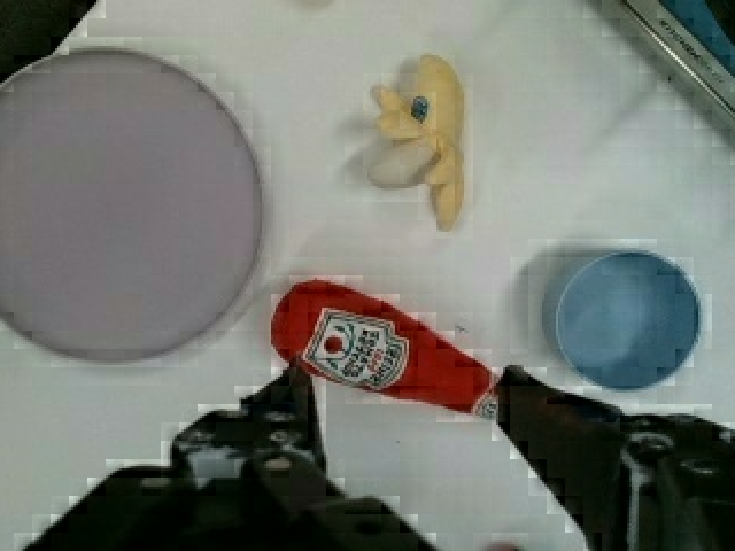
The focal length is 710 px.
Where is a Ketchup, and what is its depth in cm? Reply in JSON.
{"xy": [384, 357], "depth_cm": 52.5}
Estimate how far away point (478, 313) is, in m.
0.573
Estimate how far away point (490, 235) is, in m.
0.576
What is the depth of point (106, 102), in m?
0.529
